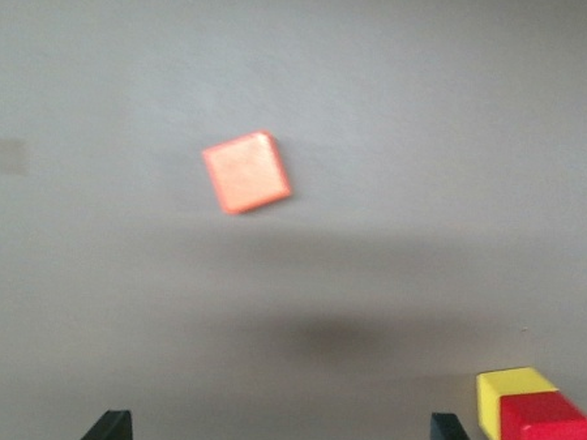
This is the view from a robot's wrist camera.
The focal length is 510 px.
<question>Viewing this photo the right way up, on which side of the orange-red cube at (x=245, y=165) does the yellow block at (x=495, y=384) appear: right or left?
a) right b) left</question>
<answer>a) right</answer>
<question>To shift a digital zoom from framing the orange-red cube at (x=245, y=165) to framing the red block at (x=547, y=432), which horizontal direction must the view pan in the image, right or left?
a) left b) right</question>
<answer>b) right</answer>
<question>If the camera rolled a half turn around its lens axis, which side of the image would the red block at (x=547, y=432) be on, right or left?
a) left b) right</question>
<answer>a) left</answer>
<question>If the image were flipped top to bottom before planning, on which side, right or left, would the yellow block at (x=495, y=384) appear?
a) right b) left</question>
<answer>a) right</answer>
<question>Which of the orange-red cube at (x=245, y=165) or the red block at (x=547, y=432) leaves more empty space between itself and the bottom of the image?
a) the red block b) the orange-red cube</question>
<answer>b) the orange-red cube</answer>
